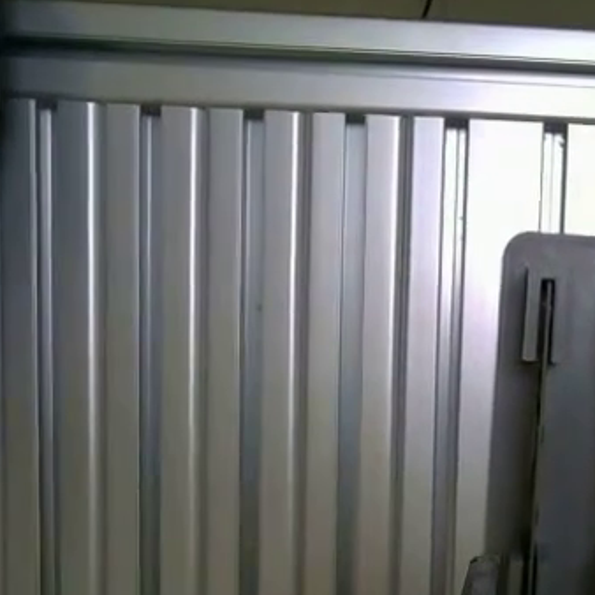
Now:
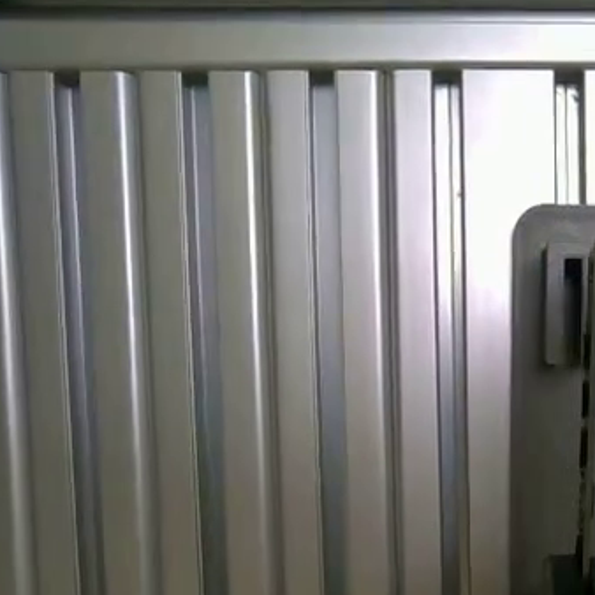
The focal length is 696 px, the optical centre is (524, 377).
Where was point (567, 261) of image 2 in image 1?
[543, 280]
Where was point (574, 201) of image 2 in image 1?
[554, 228]
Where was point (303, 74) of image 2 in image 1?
[340, 116]
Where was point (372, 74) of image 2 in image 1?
[396, 119]
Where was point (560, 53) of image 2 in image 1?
[550, 109]
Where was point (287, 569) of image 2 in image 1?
[308, 515]
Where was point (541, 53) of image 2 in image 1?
[534, 108]
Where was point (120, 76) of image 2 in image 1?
[192, 110]
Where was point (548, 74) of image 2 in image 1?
[539, 125]
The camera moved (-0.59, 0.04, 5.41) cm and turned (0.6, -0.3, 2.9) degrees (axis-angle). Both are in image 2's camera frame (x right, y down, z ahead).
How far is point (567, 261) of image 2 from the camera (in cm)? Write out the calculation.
Same point in image 1: (543, 280)
Lens distortion: small
Corrected for the turn = (543, 280) rotated by (-0.6, 0.3, -2.9) degrees = (542, 286)
Shift in x = 542 - 567 = -25 px
Pixels from centre = 542 - 524 = 18 px
Depth = (focal length · move right - pixels from centre · move ahead) / shift = (696 · (-0.59) - 18 · 5.41) / (-25) = (-410.64 - 97.38) / (-25) = -508.02 / (-25) = 20.3 cm
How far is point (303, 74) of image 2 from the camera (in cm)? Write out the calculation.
Same point in image 1: (340, 116)
Lens distortion: small
Corrected for the turn = (340, 116) rotated by (-0.6, 0.3, -2.9) degrees = (332, 134)
Shift in y = 134 - 74 = 60 px
Pixels from centre = 134 - 377 = -243 px
Depth = (focal length · move down - pixels from centre · move ahead) / shift = (696 · 0.04 - (-243) · 5.41) / 60 = (27.84 - (-1314.63)) / 60 = 1342.47 / 60 = 22.4 cm
